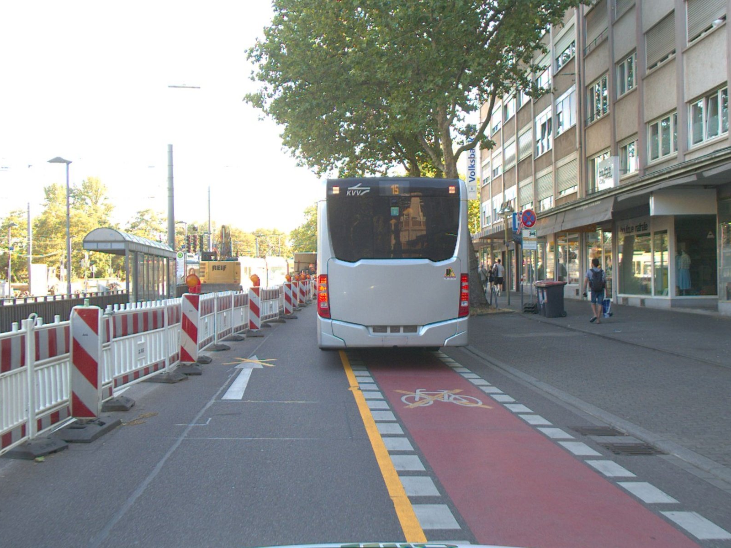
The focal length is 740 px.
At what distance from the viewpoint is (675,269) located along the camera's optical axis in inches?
1012

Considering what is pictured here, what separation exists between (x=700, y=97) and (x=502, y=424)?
53.7 feet

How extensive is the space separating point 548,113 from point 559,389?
1134 inches

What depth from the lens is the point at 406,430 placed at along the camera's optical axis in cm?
745

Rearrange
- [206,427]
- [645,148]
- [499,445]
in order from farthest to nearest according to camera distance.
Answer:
[645,148]
[206,427]
[499,445]

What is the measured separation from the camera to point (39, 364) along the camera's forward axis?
6.54 meters

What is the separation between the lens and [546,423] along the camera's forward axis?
786 cm

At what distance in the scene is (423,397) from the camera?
30.9ft

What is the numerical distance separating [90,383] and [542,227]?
80.1 ft

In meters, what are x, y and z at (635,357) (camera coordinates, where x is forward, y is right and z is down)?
(12.98, 4.73, 1.40)

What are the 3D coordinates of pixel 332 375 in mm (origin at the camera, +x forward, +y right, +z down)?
(11352, -506, 1484)

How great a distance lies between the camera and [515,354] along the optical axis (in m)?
14.2

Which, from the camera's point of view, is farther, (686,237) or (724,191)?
(686,237)

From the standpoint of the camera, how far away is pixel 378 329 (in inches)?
459

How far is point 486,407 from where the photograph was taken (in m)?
8.87

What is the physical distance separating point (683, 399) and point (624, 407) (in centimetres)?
91

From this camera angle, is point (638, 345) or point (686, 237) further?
point (686, 237)

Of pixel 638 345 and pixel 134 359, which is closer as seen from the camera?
pixel 134 359

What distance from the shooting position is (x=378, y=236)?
11.6m

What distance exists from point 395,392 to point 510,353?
5.39m

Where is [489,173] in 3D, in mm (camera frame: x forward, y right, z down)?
(50896, 8534, -6582)

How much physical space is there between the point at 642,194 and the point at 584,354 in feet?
33.4

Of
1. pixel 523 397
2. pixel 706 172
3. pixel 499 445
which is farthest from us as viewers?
pixel 706 172
